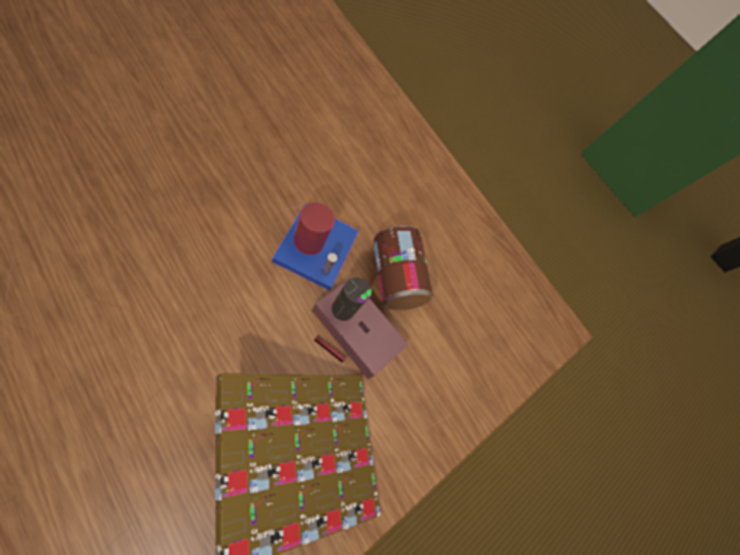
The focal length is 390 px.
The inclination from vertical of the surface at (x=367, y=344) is 90 degrees.
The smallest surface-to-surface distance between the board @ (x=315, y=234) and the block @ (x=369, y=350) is 0.8 cm.
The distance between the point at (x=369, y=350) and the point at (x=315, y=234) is 16.9 cm.
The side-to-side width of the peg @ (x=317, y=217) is 4.6 cm.
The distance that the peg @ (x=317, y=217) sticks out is 6.7 cm.
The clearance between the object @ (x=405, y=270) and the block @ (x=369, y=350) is 1.2 cm.
